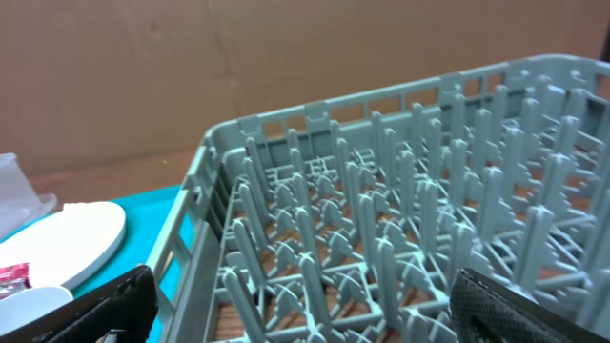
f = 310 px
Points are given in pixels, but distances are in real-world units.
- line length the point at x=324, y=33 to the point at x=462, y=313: 515 millimetres
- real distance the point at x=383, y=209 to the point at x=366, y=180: 61 millimetres
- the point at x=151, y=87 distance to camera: 580 millimetres
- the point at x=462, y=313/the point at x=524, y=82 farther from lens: The point at x=524, y=82
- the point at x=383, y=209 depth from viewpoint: 347 millimetres
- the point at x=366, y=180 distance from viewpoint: 399 millimetres
